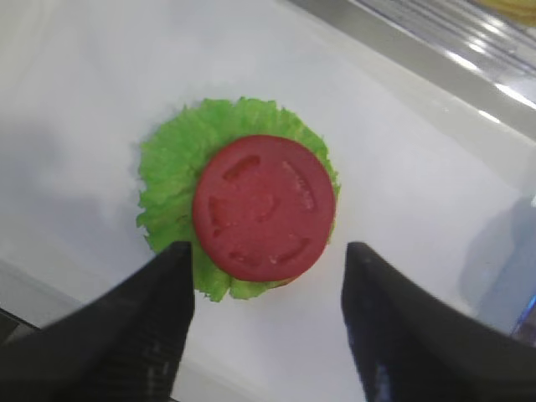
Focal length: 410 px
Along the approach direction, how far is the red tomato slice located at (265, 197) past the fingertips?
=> 102 millimeters
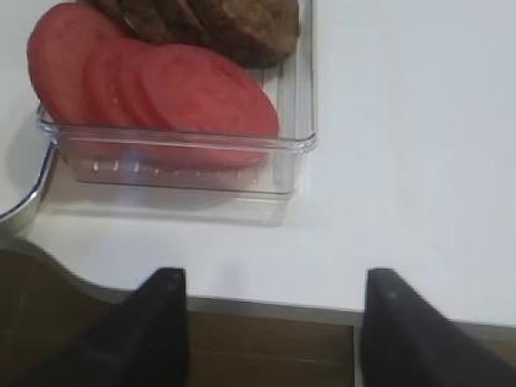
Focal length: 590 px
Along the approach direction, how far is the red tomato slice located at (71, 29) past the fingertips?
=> 207 millimeters
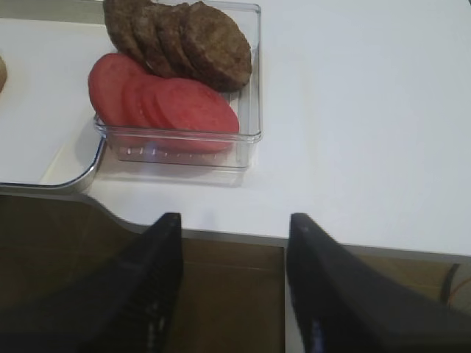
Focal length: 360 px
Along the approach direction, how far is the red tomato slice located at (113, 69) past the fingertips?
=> 208 millimeters
